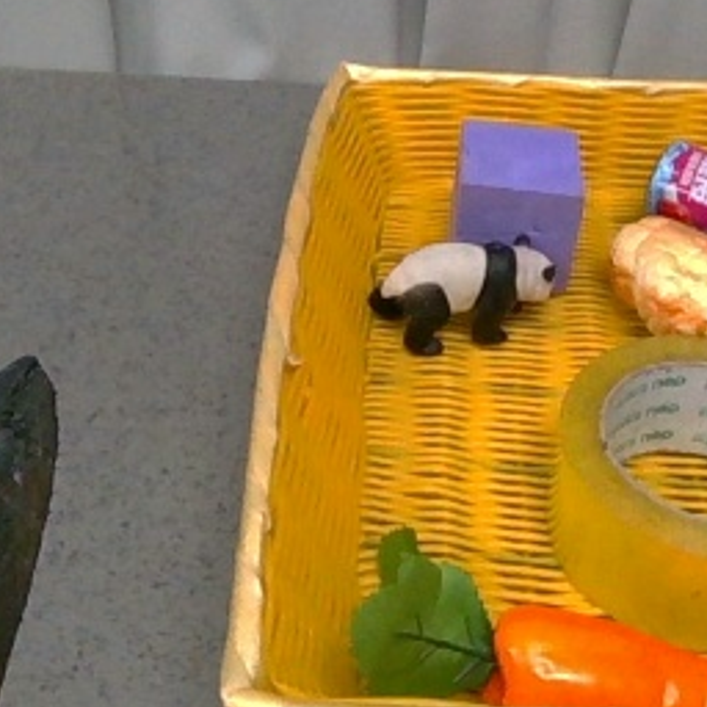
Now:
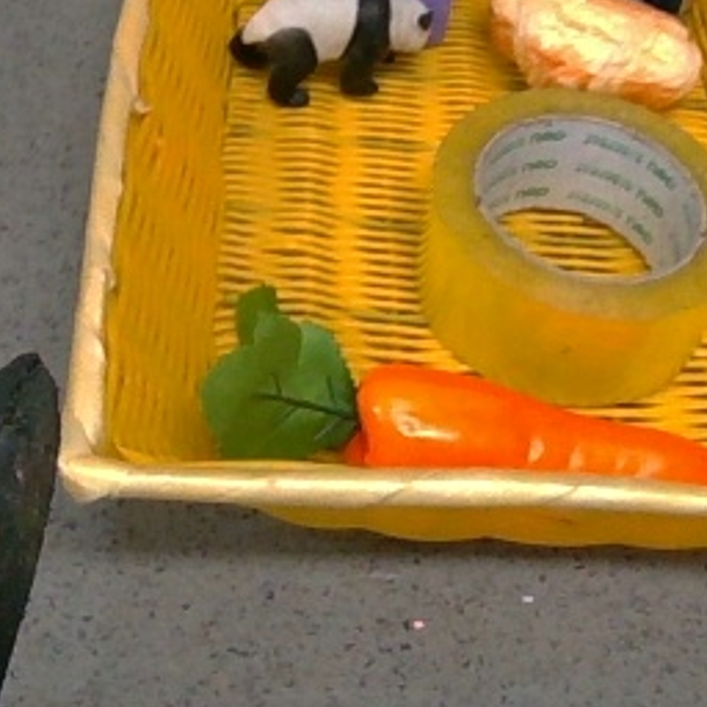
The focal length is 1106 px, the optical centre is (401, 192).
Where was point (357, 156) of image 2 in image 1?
[489, 401]
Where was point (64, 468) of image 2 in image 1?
[227, 700]
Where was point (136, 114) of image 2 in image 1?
[289, 367]
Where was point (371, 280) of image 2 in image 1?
[505, 522]
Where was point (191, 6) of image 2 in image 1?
[335, 265]
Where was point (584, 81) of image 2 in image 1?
[702, 327]
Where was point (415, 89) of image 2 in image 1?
[542, 337]
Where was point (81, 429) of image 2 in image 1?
[241, 662]
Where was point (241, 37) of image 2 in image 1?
[380, 291]
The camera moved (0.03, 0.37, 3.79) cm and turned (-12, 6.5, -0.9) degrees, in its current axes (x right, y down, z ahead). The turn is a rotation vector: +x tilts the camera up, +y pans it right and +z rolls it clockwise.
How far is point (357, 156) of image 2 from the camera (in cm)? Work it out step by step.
In image 1: (489, 401)
Lens distortion: small
Corrected for the turn = (489, 401) rotated by (12, -6.5, 0.9) degrees = (361, 167)
Parallax in y = 167 − 156 = 11 px
Pixels from centre = 167 − 192 = -25 px
Depth = (focal length × move down − pixels from centre × move ahead) ÷ parallax = (1106 × 0.37 − (-25) × 3.79) ÷ 11 = (409.22 − (-94.75)) ÷ 11 = 503.97 ÷ 11 = 45.8 cm
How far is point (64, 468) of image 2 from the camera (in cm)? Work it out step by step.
In image 1: (227, 700)
Lens distortion: small
Corrected for the turn = (227, 700) rotated by (12, -6.5, 0.9) degrees = (106, 445)
Parallax in x = 106 − 64 = 42 px
Pixels from centre = 106 − 401 = -295 px
Depth = (focal length × move right − pixels from centre × move ahead) ÷ parallax = (1106 × 0.03 − (-295) × 3.79) ÷ 42 = (33.18 − (-1118.05)) ÷ 42 = 1151.23 ÷ 42 = 27.4 cm
